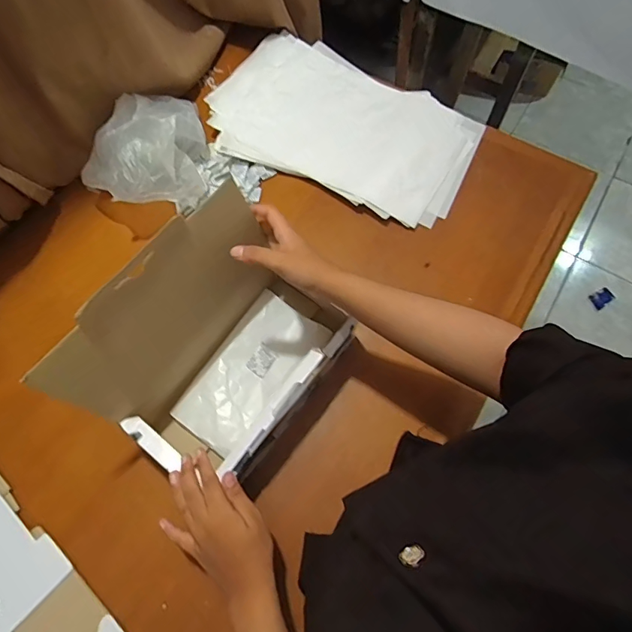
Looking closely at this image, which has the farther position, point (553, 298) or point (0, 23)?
point (553, 298)

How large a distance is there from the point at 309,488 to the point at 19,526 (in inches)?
14.25

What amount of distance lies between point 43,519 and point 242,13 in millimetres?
877

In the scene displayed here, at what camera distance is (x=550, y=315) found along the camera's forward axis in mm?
1420

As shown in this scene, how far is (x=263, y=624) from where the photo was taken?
17.00 inches

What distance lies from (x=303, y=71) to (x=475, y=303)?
20.46 inches

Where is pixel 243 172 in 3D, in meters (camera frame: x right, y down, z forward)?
(-0.125, -0.252, 0.732)

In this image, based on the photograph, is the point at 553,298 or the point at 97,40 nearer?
the point at 97,40

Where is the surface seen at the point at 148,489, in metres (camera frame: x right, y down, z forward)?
(-0.220, 0.222, 0.593)

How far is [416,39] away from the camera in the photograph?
138.6cm

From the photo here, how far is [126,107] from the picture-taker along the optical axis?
2.154 feet

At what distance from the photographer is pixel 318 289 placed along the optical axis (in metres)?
0.467

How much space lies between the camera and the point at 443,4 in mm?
898

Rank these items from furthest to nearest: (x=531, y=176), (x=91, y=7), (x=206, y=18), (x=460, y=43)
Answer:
(x=460, y=43), (x=206, y=18), (x=531, y=176), (x=91, y=7)

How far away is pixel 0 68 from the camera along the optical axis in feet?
1.744

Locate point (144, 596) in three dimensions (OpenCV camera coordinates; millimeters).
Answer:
(-204, 327, 549)

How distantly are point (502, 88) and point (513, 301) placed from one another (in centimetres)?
117.4

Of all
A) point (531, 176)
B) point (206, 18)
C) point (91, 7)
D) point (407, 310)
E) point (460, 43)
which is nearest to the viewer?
point (407, 310)

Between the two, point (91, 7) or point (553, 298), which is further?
point (553, 298)

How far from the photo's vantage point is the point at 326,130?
0.760 m

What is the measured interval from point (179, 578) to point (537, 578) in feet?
1.520

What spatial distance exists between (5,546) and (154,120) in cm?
58.5

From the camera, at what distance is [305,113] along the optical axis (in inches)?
30.07
